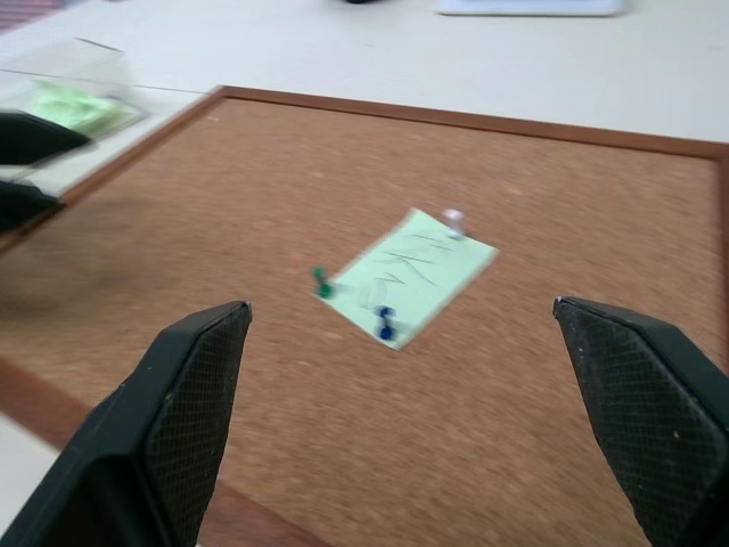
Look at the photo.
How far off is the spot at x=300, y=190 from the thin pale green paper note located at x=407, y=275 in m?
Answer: 0.099 m.
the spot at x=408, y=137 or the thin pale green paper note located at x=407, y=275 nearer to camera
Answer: The thin pale green paper note located at x=407, y=275.
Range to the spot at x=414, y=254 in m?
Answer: 0.222 m.
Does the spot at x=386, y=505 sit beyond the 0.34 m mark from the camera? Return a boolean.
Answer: False
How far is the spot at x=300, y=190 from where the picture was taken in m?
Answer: 0.274 m.
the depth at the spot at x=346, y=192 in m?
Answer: 0.267 m.
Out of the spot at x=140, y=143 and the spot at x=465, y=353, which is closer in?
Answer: The spot at x=465, y=353.
